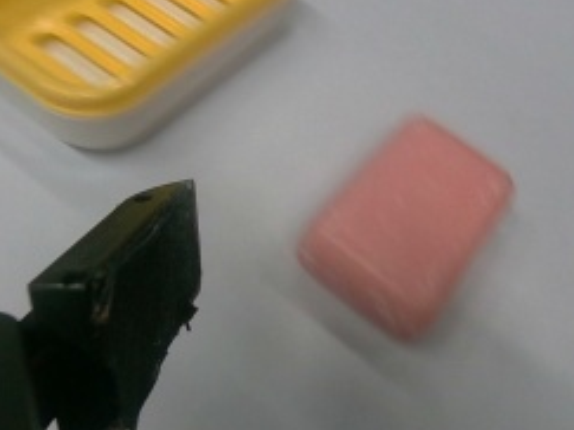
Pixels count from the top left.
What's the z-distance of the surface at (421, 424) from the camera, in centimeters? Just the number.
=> 17.2
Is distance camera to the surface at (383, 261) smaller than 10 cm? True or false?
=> false
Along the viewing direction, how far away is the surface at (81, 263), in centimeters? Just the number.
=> 7.1
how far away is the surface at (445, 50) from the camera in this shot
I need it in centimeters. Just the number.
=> 26.3
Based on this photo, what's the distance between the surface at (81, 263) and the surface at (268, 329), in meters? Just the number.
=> 0.118
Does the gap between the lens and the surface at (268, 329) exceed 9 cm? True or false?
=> true
